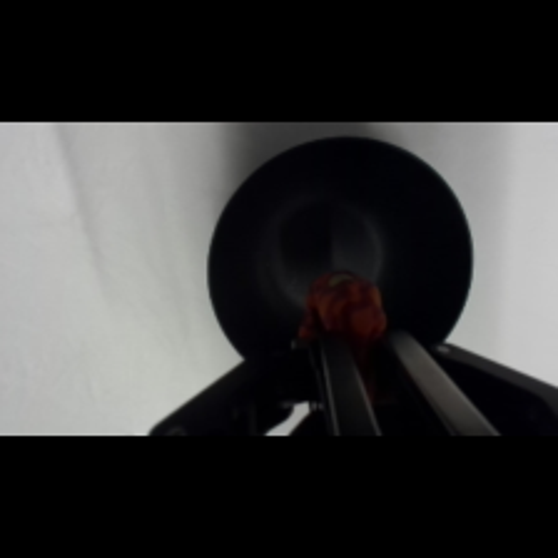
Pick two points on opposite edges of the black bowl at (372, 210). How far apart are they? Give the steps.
Real span ≈ 17.2 cm
Opposite edges: (213, 251), (469, 237)
Apparent span = √((469 − 213)² + (251 − 237)²) = 256 px
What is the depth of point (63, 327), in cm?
26.8
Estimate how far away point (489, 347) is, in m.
0.279
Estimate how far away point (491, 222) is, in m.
0.252
